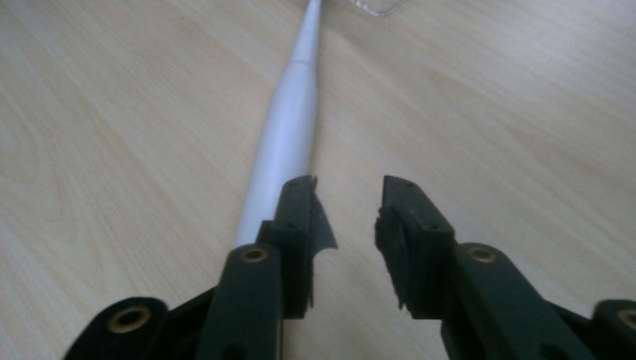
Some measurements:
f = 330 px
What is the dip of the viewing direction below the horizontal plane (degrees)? about 67°
